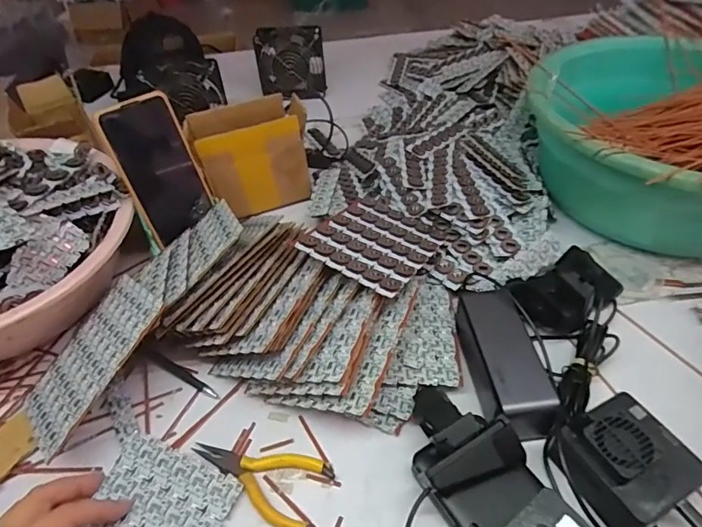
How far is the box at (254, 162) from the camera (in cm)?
60.8
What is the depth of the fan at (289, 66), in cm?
83.1
